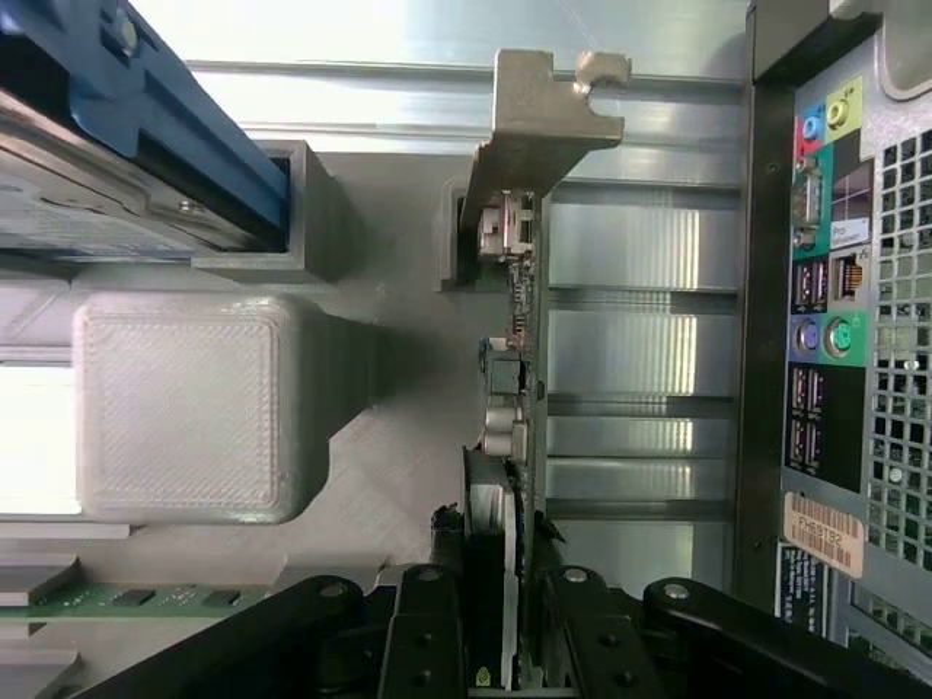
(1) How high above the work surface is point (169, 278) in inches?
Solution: Roughly 0.0 in.
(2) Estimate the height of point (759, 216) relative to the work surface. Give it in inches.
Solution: Roughly 0.8 in.
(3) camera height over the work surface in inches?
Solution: Roughly 8.3 in.
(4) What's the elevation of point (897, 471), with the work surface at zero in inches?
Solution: Roughly 2.7 in.
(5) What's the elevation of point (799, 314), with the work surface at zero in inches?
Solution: Roughly 1.0 in.
